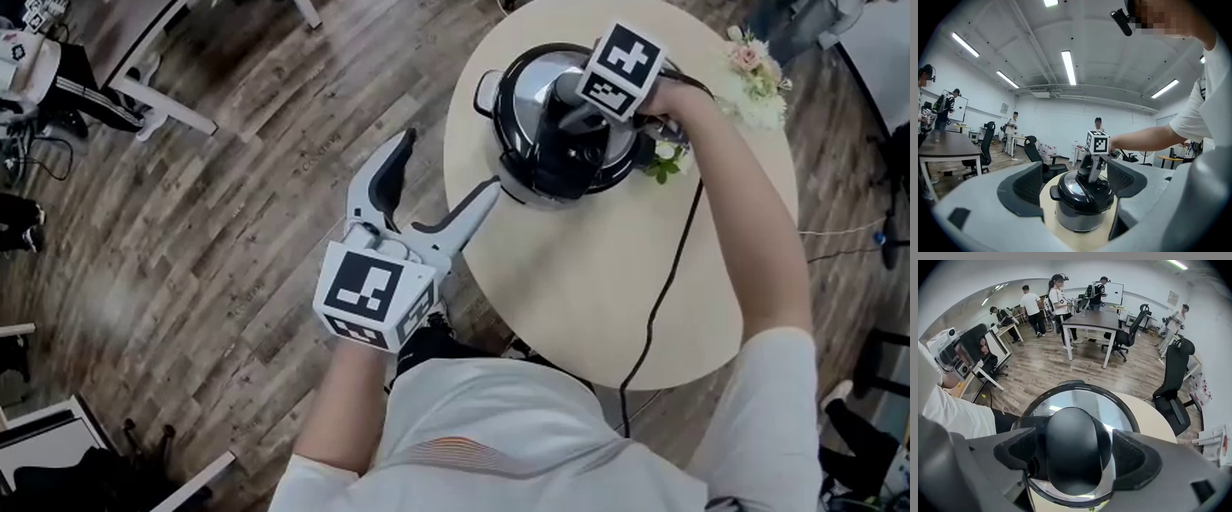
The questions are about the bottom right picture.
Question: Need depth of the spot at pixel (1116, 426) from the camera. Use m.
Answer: 0.114m.

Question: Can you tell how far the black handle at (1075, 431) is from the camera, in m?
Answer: 0.086m.

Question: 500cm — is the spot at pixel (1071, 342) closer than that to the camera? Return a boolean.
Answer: True

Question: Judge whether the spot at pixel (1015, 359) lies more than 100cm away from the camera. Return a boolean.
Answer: True

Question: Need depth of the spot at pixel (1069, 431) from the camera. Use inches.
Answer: 3.4in.

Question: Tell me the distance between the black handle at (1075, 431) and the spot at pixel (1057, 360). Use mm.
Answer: 1784mm.

